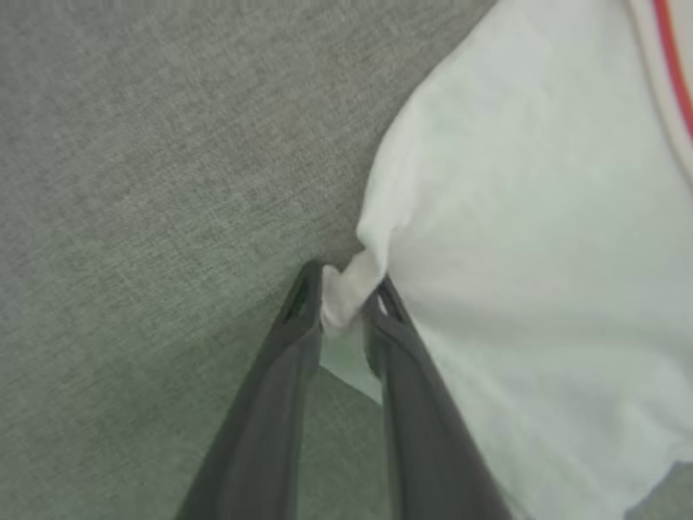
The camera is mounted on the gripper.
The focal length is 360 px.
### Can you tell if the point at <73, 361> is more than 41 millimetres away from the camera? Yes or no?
yes

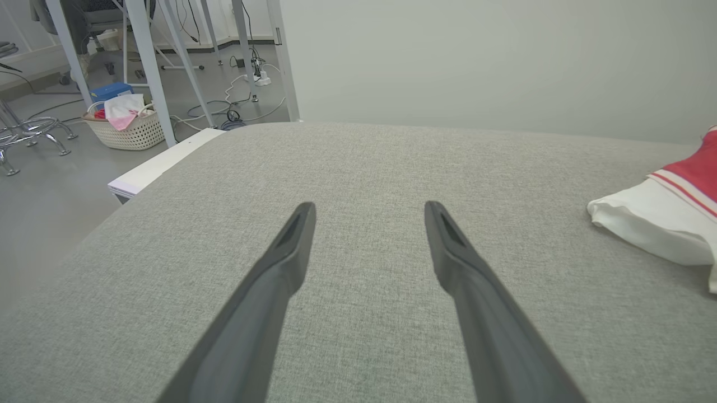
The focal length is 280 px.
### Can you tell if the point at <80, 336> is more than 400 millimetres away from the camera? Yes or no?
no

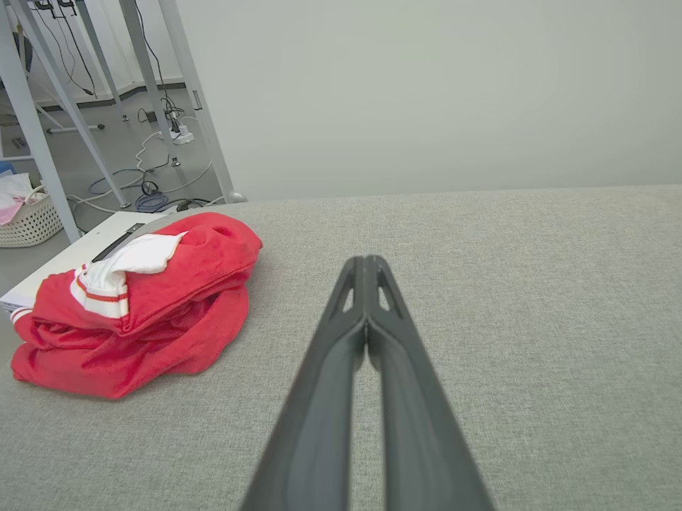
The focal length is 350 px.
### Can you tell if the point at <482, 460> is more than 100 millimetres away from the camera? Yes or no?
yes

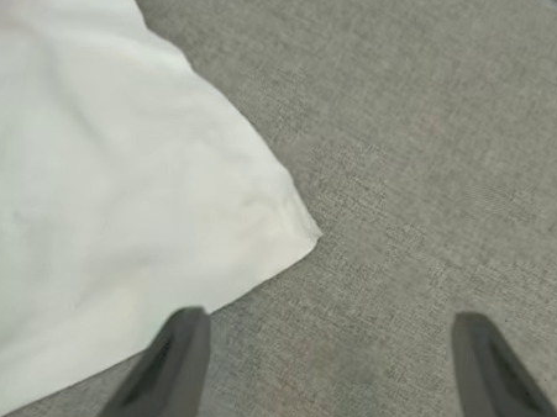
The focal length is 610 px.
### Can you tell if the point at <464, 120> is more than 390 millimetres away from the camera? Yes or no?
no

